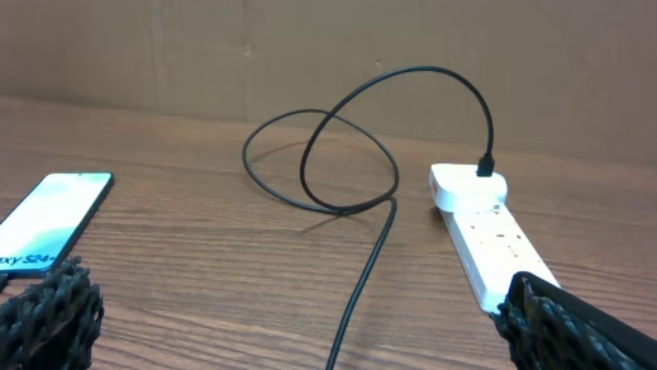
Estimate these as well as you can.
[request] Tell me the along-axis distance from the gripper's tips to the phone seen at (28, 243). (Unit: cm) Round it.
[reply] 21 centimeters
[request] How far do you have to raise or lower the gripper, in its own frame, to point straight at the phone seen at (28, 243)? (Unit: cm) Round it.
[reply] down by 16 centimeters
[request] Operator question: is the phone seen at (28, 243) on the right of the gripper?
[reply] no
